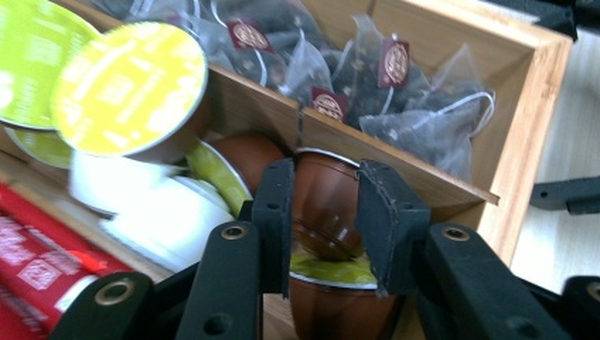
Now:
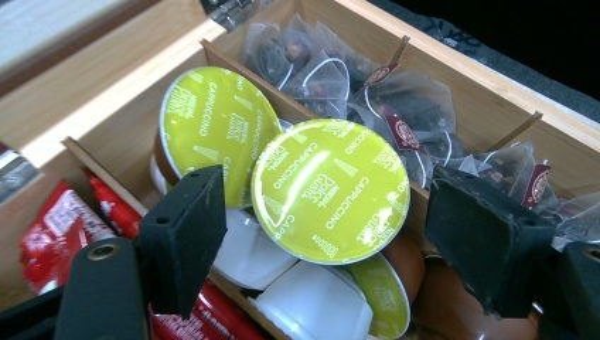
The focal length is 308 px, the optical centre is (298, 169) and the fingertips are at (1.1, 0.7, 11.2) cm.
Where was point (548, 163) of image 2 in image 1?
[400, 38]
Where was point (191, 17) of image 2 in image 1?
out of view
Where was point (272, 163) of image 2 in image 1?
[73, 75]
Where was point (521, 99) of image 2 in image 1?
out of view
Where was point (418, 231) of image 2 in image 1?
[274, 129]
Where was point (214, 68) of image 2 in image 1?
out of view
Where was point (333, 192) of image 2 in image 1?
[127, 88]
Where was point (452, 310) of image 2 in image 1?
[309, 199]
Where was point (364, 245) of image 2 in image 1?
[155, 132]
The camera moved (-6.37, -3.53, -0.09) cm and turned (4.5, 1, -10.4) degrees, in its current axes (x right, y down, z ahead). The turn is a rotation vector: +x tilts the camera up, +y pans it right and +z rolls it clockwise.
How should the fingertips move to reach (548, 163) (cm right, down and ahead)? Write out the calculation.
Match in image 1: (400, 38)
Lens distortion: small
Without the rotation = (400, 38) rotated by (-4.5, -1, 10.4) degrees = (410, 85)
Disparity in x = 410 - 548 = -138 px
Pixels from centre = 410 - 298 = 112 px
Depth = (focal length × move right - pixels from centre × move ahead) / disparity = (308 × (-6.37) - 112 × (-0.09)) / (-138) = (-1961.96 - (-10.08)) / (-138) = -1951.88 / (-138) = 14.1 cm
Right of the camera ≈ 11.6 cm
Down from the camera ≈ -0.3 cm
From the fingertips = (right, down, depth) - fingertips = (11.6, -0.3, 14.1) - (1.1, 0.7, 11.2) = (10.5, -1.0, 2.9) cm
Would the fingertips close on that exact spot? no
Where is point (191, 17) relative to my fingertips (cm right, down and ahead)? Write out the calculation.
Match in image 1: out of view, so can't triangulate
Estimated depth ≈ 14.2 cm
Right of the camera = (x - centre x) × depth / focal length = (191 - 298) × 14.2 / 308 = -4.9 cm
Down from the camera = (y - centre y) × depth / focal length = (17 - 169) × 14.2 / 308 = -7.0 cm
From the fingertips = (right, down, depth) - fingertips = (-4.9, -7.0, 14.2) - (1.1, 0.7, 11.2) = (-6.0, -7.7, 3.0) cm
Would the fingertips close on that exact spot? no
